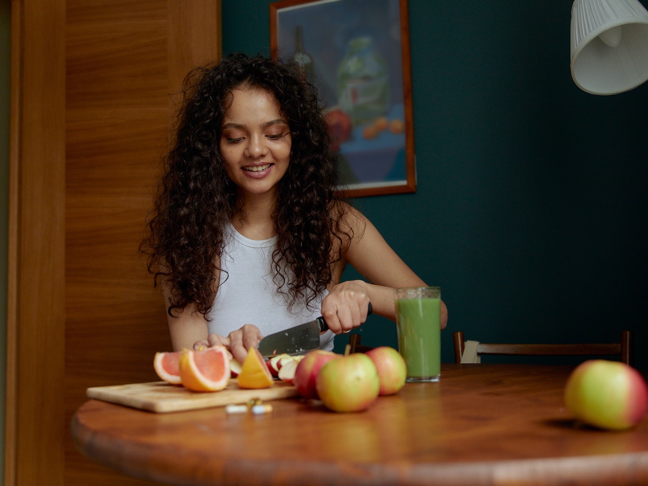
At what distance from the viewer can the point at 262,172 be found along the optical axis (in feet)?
5.68

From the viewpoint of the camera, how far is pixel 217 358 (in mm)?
992

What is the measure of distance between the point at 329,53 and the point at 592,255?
134cm

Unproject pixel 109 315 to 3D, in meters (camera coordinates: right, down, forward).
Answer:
(-0.88, 0.30, 2.49)

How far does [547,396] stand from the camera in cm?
91

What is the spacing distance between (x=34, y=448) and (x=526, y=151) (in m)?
2.32

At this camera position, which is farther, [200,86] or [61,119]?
[61,119]

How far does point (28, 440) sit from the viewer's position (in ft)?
8.41

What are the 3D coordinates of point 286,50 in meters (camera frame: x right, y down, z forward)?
(-0.16, -0.85, 2.70)

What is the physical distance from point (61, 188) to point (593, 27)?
6.94 ft

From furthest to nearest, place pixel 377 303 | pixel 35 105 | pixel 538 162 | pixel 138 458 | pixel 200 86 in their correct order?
pixel 35 105
pixel 538 162
pixel 200 86
pixel 377 303
pixel 138 458

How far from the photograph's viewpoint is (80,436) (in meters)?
0.73

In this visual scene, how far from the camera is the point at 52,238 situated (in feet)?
8.59

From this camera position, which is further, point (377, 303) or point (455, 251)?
point (455, 251)

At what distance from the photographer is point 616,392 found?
2.07ft

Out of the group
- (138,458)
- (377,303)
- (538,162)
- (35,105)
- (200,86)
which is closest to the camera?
(138,458)

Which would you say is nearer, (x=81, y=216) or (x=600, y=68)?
(x=600, y=68)

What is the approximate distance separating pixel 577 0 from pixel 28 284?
92.0 inches

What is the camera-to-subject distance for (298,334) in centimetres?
127

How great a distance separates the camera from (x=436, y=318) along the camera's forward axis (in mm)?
1147

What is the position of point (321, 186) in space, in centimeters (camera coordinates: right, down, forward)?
(-1, -18, 190)

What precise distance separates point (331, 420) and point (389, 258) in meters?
1.16

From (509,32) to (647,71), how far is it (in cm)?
73
